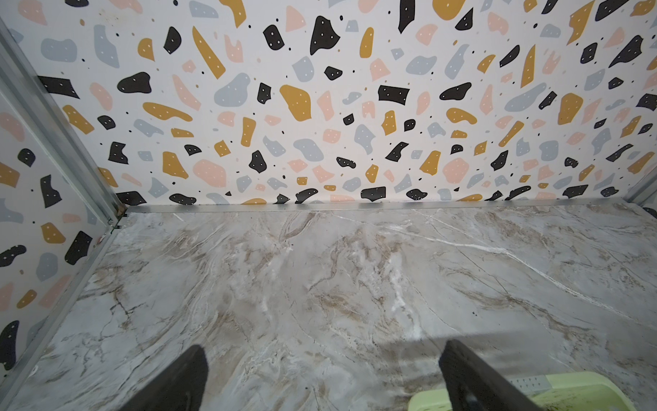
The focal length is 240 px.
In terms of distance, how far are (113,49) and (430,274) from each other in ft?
1.81

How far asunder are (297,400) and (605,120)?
712mm

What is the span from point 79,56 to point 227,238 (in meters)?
0.30

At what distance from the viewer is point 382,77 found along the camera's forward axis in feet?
1.30

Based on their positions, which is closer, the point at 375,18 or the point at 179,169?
the point at 375,18

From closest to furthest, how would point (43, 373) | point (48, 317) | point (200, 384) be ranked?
point (200, 384) → point (43, 373) → point (48, 317)

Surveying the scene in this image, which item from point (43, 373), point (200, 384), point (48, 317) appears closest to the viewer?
point (200, 384)

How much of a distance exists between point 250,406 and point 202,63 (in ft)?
1.37

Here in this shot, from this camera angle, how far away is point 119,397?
254 millimetres

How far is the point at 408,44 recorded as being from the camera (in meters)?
0.37

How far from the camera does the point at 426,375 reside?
29.3 cm

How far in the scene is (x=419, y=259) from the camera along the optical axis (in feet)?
1.38

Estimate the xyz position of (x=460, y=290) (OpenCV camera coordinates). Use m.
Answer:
(0.210, 0.127, 0.383)

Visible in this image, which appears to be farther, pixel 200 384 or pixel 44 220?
pixel 44 220

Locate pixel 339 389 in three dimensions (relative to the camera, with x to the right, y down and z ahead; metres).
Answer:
(0.012, 0.204, 0.276)

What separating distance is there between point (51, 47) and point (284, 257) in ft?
1.32

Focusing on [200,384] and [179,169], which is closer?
[200,384]

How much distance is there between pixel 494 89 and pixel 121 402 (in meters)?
0.67

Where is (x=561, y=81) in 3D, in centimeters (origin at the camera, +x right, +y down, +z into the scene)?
(39.9, -19.7, 43.4)

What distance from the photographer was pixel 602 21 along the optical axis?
0.38 metres

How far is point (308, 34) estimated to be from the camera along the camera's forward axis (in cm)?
34.6

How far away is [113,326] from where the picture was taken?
1.005ft

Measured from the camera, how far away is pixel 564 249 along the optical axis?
0.46m
